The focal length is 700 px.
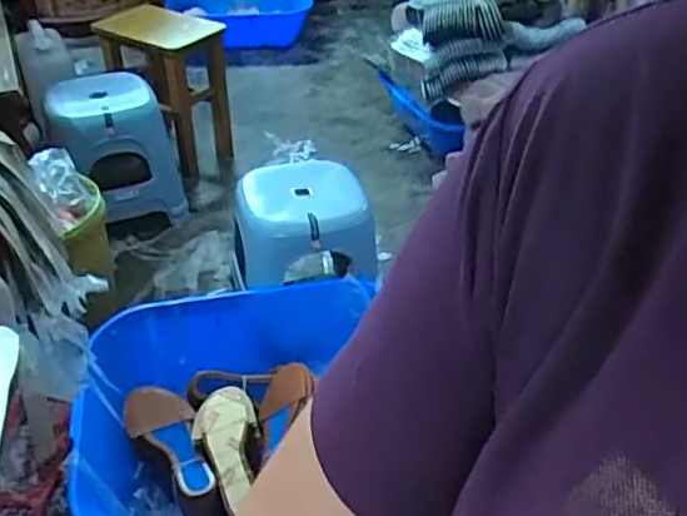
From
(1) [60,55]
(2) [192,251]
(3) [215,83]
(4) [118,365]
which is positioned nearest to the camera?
(4) [118,365]

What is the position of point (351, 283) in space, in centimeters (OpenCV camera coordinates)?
(1.5, 5.1, 140.5)

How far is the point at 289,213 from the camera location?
1370 mm

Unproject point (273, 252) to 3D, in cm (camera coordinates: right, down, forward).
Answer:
(-13.5, -1.1, 135.8)

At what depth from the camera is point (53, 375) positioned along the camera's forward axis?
2.508ft

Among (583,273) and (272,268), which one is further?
(272,268)

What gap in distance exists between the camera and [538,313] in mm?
211

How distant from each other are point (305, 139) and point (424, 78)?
50.5 centimetres

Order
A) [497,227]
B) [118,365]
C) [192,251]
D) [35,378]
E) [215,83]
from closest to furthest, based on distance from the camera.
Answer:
[497,227]
[35,378]
[118,365]
[192,251]
[215,83]

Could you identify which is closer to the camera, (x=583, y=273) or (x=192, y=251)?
(x=583, y=273)

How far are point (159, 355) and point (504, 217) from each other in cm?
117.0

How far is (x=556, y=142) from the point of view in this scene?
216 mm

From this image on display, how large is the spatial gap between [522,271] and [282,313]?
1165mm

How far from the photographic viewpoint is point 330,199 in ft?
4.669

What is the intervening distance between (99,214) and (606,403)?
1379 millimetres

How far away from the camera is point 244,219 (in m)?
1.353

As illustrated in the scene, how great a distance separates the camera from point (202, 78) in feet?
7.605

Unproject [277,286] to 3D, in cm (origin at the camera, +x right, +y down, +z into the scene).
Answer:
(-13.3, 5.7, 141.5)

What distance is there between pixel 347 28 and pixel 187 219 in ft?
4.108

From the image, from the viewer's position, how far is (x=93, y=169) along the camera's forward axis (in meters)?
1.693

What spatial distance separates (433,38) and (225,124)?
62.3 centimetres

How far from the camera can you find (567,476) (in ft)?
0.653

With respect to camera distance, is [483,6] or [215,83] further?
[215,83]
